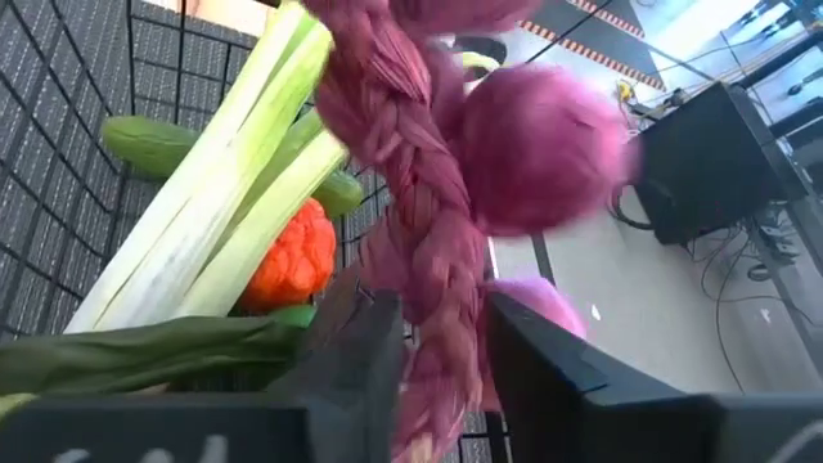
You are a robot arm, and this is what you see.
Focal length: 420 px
- end effector lateral offset to the orange pepper near (296, 269): Left 0.074 m.
